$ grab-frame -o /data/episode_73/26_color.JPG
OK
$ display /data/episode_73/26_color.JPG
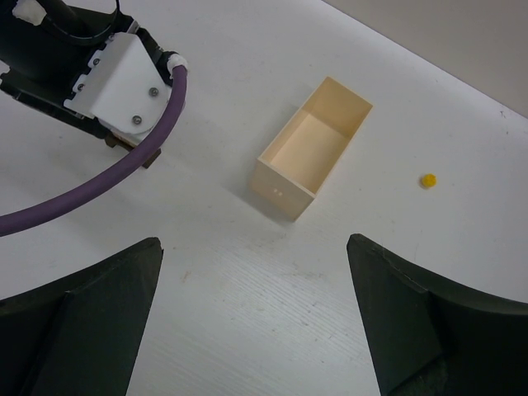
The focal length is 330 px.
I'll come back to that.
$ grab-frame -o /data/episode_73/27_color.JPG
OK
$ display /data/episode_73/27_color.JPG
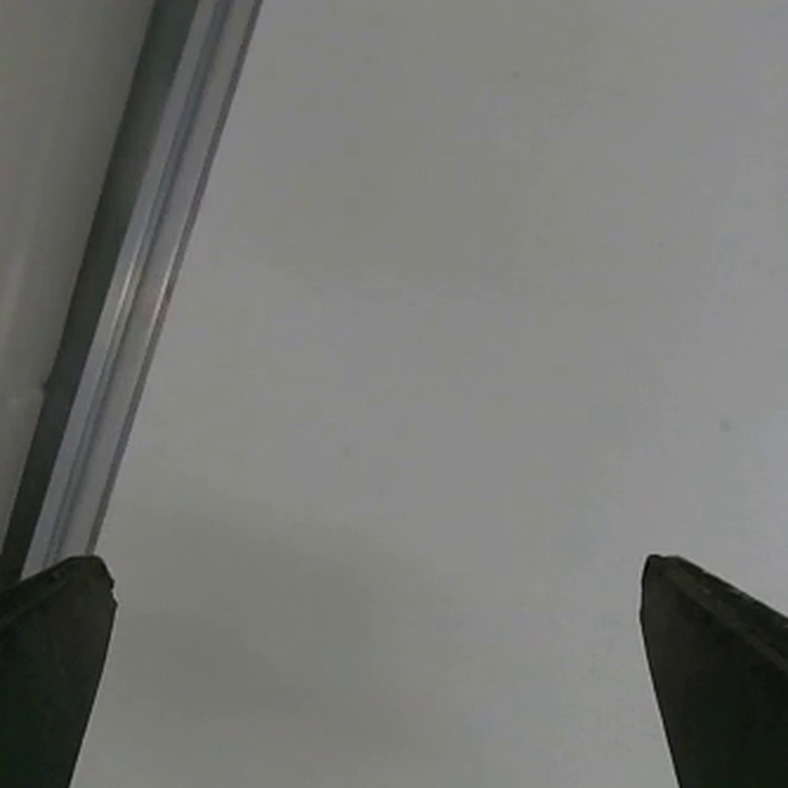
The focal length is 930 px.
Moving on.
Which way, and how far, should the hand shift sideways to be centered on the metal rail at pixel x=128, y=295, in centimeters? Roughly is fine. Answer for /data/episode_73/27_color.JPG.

13 cm left, roughly.

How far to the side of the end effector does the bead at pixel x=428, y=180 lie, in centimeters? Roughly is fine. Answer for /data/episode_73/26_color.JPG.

Approximately 24 cm right.

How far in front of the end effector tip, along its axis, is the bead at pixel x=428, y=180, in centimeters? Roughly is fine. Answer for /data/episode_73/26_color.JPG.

23 cm from the fingertips.

